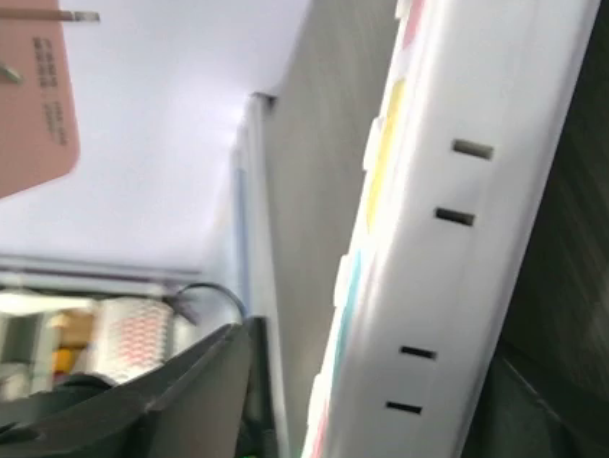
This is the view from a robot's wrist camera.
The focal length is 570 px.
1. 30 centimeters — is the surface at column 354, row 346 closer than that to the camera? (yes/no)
Yes
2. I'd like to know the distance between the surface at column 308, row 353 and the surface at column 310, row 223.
7.2 centimeters
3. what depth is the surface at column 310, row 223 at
32.0 centimeters
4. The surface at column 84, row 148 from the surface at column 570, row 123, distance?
48.5 centimeters
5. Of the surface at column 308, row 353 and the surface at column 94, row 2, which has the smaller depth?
The surface at column 308, row 353
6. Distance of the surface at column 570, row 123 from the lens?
13.2 centimeters
